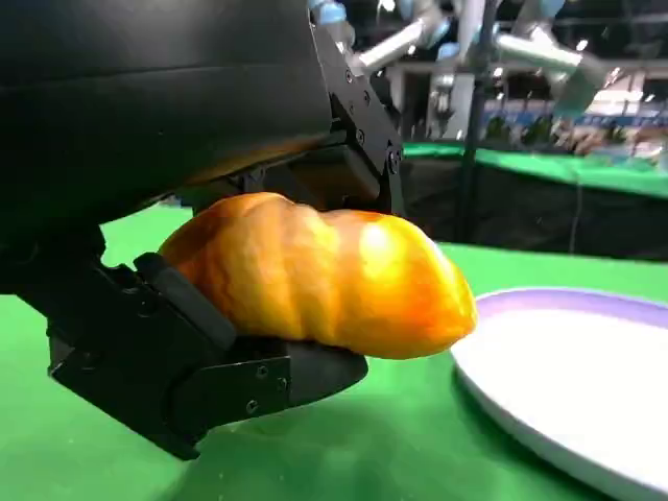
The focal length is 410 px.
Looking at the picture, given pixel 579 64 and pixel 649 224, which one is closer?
pixel 649 224

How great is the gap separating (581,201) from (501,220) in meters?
0.164

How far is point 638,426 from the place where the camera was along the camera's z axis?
18.9 cm

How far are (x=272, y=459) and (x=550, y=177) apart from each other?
889 millimetres

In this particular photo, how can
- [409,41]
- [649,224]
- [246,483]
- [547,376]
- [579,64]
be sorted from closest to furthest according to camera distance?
[246,483] → [547,376] → [649,224] → [579,64] → [409,41]

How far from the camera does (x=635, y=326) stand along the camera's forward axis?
28.0 cm

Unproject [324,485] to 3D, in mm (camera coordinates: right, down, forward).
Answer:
(-6, 88, 154)

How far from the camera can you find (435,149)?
3.368ft

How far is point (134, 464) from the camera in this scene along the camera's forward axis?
0.525ft

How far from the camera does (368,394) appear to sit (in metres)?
0.212

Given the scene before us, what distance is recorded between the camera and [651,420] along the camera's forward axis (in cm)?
19.3

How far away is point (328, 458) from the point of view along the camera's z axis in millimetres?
167

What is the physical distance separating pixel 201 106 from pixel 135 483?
149mm

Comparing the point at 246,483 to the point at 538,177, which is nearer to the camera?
the point at 246,483

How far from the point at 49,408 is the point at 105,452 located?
1.98 inches

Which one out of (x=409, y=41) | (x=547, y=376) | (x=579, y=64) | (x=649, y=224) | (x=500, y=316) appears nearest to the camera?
(x=547, y=376)

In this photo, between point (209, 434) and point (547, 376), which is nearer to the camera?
point (209, 434)

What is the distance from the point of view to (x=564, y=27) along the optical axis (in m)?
5.124

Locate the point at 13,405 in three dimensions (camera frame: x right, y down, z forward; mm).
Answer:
(-155, 73, 193)

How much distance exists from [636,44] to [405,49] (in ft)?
15.762

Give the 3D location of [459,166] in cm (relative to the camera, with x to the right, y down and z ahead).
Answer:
(28.0, -20.1, 96.1)

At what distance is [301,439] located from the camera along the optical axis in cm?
17.7

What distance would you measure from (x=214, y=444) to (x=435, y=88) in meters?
1.614
